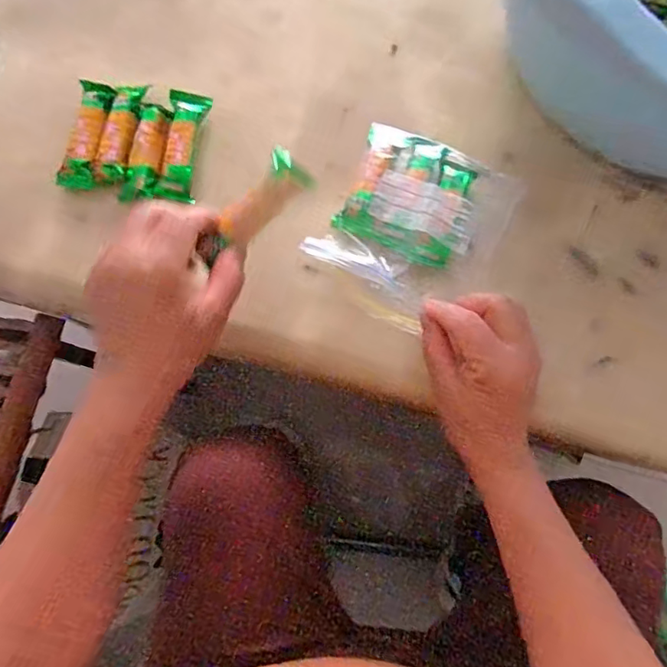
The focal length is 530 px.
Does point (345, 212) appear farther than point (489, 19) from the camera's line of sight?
No

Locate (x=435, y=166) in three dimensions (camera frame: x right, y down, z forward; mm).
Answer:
(80, -127, 412)

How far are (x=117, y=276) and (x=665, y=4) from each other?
41.8 cm

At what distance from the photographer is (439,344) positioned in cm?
36.3

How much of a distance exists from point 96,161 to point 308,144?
167mm

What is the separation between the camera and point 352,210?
408 mm

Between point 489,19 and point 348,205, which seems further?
point 489,19

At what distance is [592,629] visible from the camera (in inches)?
12.40

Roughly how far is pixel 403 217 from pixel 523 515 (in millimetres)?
232

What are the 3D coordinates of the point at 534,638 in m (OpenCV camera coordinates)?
(0.130, 0.196, 0.328)

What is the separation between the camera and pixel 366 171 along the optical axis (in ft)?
1.363

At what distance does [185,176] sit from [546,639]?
41.7 centimetres

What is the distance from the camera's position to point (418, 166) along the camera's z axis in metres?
0.413

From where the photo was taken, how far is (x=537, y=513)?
0.355 metres

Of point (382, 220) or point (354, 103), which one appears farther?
point (354, 103)

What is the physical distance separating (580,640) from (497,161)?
0.355m

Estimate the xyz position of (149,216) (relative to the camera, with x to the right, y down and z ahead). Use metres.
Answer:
(-0.102, -0.065, 0.310)

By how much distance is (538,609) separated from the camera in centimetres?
33.4

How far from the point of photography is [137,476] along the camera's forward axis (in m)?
0.332

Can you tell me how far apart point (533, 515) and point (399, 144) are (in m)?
0.294

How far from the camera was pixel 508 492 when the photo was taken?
367mm
